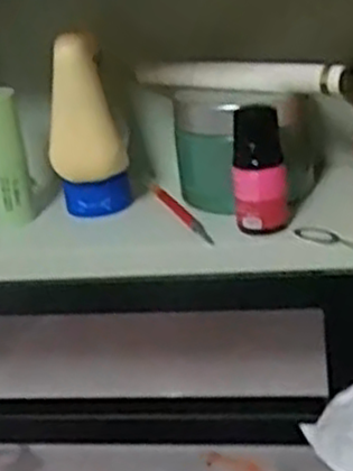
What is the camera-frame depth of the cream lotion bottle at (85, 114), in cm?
44.6
